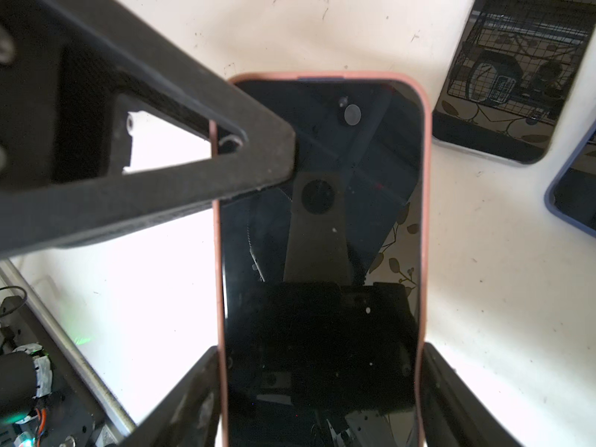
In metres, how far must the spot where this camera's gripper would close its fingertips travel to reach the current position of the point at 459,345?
0.116

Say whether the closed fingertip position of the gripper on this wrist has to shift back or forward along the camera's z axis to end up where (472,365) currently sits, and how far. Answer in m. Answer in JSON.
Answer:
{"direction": "forward", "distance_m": 0.056}

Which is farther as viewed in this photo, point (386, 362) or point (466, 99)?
point (466, 99)

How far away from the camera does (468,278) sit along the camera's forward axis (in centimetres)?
15.5

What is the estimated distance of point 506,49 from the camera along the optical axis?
0.492ft

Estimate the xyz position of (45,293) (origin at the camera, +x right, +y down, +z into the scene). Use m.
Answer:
(-0.294, 0.076, 0.323)

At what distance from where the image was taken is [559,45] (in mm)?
139

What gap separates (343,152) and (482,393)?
169 mm

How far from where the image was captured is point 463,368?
153mm

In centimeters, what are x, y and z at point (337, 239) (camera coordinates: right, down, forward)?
(1.5, 0.5, 8.7)

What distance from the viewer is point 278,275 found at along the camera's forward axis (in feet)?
0.294

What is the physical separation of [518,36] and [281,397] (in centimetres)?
23.4

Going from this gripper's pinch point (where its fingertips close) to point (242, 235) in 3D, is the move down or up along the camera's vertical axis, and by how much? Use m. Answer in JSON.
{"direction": "up", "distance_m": 0.044}

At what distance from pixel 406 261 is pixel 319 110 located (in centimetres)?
5.7

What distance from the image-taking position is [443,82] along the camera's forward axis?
17.0 cm

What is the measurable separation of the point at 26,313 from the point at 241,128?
400mm

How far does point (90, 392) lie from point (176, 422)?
0.293 m

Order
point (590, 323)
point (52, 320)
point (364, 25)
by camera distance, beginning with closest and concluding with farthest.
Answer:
point (590, 323), point (364, 25), point (52, 320)

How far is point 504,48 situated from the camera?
15.0 cm

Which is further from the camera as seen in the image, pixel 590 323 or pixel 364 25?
pixel 364 25

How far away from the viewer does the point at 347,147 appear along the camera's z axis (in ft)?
0.277

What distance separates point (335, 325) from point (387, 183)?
0.165 feet

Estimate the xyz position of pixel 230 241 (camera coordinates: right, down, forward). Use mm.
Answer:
(-23, 6, 91)

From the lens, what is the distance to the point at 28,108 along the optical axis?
0.192 feet

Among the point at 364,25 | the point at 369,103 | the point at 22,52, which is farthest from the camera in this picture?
the point at 364,25

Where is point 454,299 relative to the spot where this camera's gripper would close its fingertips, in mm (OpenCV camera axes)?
(96, -2, 62)

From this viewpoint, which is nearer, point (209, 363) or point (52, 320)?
point (209, 363)
